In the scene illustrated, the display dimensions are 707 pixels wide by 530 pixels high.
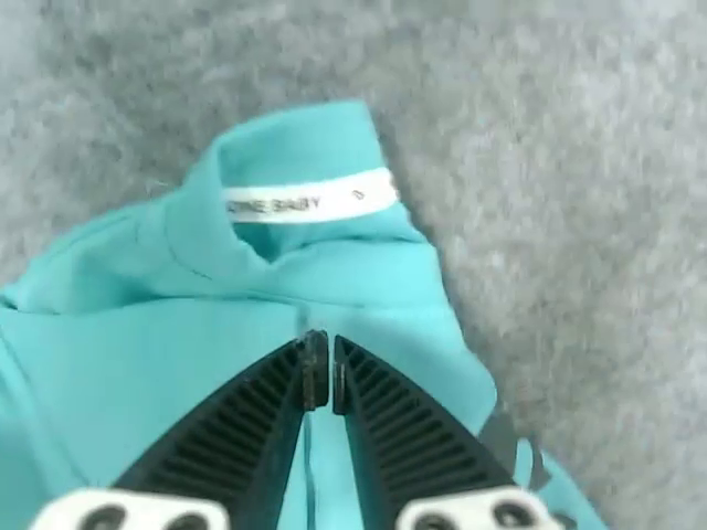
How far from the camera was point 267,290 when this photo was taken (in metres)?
0.138

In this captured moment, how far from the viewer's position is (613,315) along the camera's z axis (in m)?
0.171

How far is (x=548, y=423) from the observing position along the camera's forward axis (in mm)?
177

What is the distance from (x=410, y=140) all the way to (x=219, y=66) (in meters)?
0.059

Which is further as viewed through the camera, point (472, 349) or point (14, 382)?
point (472, 349)

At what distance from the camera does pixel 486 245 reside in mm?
161

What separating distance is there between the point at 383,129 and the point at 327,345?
0.220 feet

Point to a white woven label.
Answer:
(310,201)

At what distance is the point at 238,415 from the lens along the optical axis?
0.320 feet

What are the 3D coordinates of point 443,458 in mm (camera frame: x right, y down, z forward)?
(14, 34, 88)

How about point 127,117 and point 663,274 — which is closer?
point 127,117

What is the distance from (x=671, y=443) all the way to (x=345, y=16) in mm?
186

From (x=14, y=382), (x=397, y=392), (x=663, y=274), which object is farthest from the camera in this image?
(x=663, y=274)

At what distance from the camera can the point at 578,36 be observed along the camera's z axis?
0.149 metres

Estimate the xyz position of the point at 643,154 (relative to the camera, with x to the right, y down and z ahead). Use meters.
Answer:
(0.089, -0.036, 0.159)

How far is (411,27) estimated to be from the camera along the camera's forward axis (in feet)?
0.474

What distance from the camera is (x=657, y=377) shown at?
6.98 inches

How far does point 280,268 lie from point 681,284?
136mm
